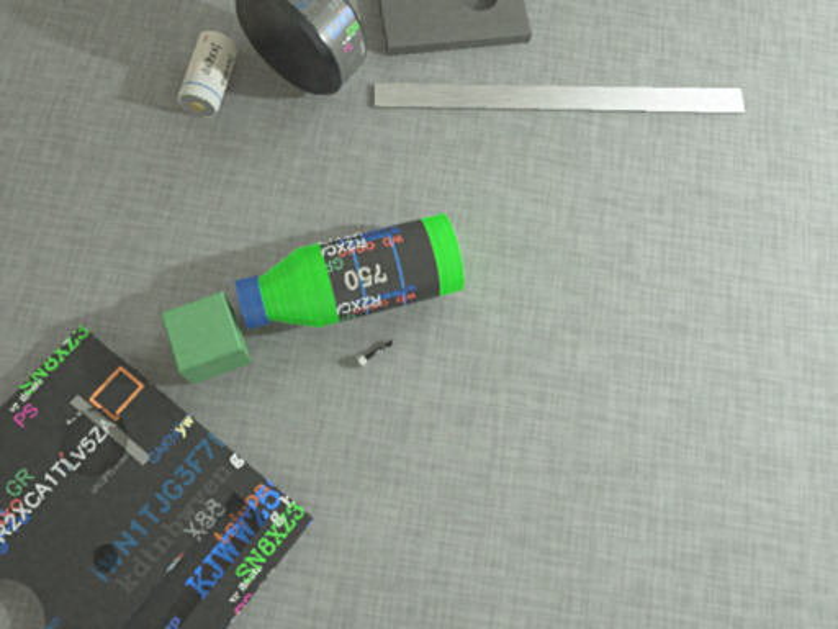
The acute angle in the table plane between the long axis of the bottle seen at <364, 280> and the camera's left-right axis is 16 deg.
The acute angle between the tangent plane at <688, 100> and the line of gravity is 90 deg.
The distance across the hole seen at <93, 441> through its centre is 3.9 cm.
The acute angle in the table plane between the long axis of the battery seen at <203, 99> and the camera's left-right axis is 78 deg.
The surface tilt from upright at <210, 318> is 90 deg.
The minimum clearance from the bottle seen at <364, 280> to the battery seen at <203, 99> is 12.0 cm.
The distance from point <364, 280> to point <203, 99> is 17.0 cm.
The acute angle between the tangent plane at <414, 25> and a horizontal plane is 0 deg.
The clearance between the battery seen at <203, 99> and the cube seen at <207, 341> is 13.5 cm.
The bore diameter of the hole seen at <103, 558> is 1.6 cm.
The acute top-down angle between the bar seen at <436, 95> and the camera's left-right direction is 1 deg.
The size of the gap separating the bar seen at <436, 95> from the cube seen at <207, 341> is 17.0 cm.
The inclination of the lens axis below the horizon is 73 deg.
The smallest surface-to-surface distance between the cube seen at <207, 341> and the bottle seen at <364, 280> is 0.6 cm.
